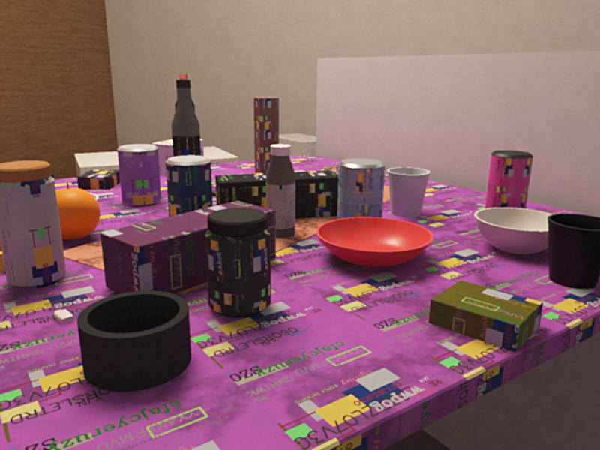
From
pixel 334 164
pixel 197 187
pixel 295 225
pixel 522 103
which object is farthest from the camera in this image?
pixel 334 164

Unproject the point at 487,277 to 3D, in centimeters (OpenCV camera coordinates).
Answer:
(23.7, 6.7, 65.5)

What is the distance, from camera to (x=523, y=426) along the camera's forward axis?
3.861 feet

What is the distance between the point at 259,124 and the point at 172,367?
86.8 cm

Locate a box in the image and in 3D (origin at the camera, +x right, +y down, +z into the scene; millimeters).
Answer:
[265, 130], at (-83, -223, 1228)

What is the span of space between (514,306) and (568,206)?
0.604m

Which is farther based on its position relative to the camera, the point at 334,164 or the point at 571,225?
the point at 334,164

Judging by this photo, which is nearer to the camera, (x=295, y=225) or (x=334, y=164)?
(x=295, y=225)

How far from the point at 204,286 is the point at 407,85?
0.890 meters

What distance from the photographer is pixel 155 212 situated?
94.5cm

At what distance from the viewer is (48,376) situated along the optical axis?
43.5 cm

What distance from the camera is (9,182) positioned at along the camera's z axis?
1.878ft

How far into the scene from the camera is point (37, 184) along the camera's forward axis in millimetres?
582

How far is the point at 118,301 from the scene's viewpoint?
1.558 ft

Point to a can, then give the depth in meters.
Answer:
[508, 179], 0.847 meters

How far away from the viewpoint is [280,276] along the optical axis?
2.145 ft

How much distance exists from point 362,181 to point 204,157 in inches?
9.67

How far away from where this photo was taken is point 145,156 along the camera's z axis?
95.8cm

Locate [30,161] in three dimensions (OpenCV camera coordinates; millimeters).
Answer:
(-321, -75, 616)
